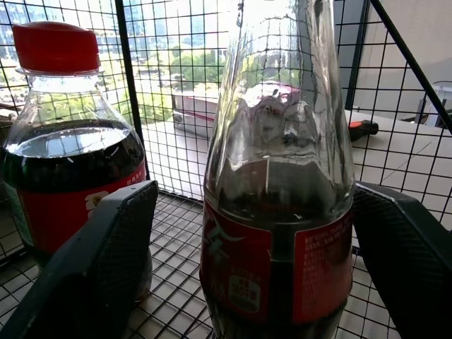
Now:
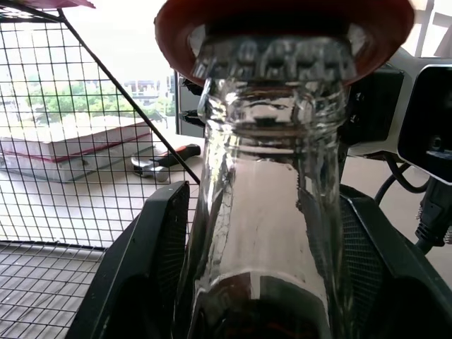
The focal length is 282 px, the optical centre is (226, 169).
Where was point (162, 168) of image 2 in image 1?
hidden
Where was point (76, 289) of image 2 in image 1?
hidden
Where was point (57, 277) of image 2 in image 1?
hidden
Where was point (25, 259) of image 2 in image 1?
hidden
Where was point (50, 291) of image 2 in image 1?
hidden
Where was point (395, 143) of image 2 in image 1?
out of view
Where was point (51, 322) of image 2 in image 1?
hidden
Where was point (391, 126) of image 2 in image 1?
out of view
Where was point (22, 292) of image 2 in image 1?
hidden
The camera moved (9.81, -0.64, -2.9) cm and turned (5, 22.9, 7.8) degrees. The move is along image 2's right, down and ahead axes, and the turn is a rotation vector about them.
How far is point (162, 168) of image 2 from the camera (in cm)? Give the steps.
Match in image 1: hidden, so can't triangulate
Estimated depth ≈ 43.0 cm
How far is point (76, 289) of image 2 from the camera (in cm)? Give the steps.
Match in image 1: hidden, so can't triangulate
Estimated depth ≈ 22.0 cm
